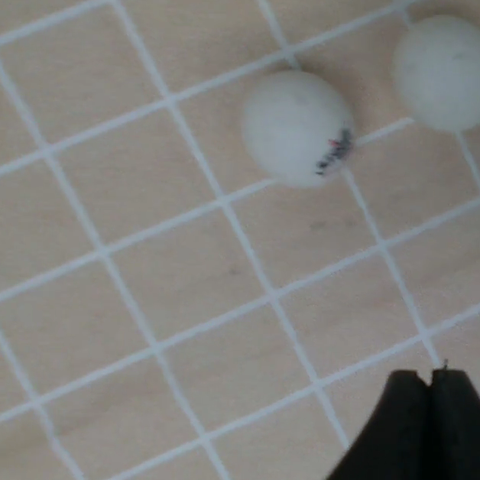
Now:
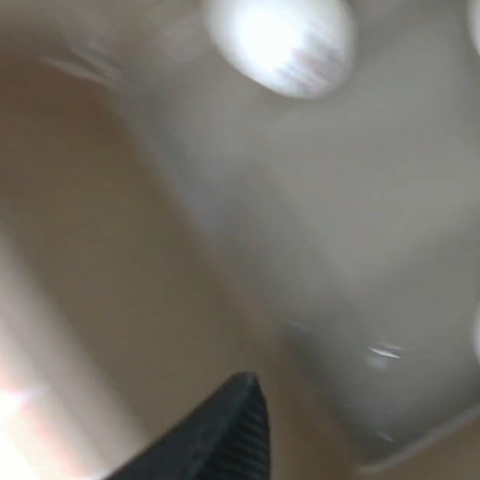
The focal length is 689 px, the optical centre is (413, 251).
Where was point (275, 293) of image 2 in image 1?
out of view
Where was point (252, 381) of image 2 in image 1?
on the gripper
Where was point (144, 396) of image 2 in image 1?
out of view
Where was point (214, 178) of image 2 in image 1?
out of view
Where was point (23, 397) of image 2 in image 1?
out of view
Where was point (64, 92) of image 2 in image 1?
out of view
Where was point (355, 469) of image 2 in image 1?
out of view
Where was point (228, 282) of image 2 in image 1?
out of view
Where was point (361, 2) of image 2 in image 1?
out of view
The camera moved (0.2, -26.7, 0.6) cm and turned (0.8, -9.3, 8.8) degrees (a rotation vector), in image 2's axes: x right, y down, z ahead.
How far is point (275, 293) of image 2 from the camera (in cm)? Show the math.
In image 1: out of view, so can't triangulate
Depth ~ 25.0 cm
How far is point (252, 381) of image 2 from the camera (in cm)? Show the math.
In image 1: it moves with the camera, so can't triangulate
Depth ~ 10.9 cm
